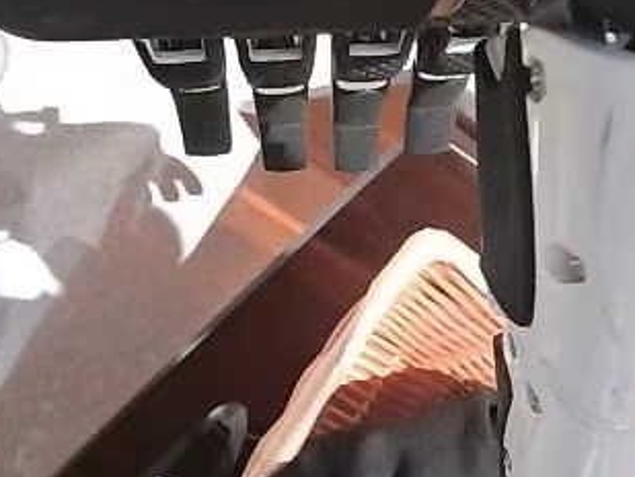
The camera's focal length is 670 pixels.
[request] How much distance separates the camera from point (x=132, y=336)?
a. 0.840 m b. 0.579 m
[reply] b
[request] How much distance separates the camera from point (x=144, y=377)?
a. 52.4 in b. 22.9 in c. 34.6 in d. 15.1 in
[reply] b
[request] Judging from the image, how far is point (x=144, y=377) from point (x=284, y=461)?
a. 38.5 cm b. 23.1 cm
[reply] a
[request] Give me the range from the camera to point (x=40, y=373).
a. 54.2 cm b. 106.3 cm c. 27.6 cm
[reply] a
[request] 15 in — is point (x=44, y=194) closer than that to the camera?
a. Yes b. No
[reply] b
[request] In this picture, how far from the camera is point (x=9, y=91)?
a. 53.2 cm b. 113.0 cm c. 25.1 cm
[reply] a
